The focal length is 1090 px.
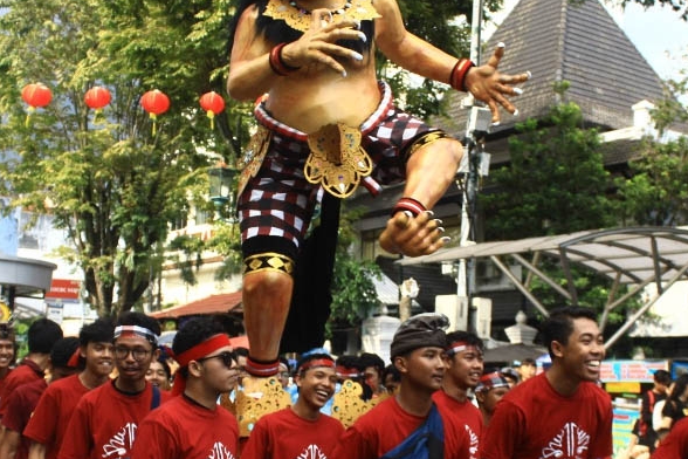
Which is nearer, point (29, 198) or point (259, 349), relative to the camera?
point (259, 349)

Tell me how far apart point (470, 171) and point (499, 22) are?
13.1 metres

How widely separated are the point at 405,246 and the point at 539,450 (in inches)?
50.8

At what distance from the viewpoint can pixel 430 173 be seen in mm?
4214

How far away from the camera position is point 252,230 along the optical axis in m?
4.51

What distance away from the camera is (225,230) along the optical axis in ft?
69.3

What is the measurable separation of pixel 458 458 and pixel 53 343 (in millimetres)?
3026

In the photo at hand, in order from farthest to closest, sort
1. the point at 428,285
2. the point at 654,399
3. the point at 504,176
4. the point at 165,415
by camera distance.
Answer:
the point at 428,285, the point at 504,176, the point at 654,399, the point at 165,415

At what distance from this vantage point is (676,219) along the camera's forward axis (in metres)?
19.8

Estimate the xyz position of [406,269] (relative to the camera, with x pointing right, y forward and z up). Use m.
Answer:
(1.30, 22.55, -0.84)

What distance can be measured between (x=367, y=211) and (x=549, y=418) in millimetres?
18901

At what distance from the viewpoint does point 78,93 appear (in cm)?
2435

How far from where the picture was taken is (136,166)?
23728 mm

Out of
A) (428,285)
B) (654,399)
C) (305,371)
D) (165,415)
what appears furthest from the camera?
(428,285)

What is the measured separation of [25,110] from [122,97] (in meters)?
2.32

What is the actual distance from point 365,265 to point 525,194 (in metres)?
4.23

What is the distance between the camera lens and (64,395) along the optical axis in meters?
5.41

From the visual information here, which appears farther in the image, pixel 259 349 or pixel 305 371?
pixel 305 371

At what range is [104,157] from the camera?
2346 centimetres

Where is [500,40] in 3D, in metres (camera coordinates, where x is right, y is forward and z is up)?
(3.67, 25.68, 4.43)

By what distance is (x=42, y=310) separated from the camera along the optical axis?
39489 millimetres

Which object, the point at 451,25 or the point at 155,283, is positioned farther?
the point at 155,283

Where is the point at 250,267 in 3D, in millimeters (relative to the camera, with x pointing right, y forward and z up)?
(-381, 4471, -157)
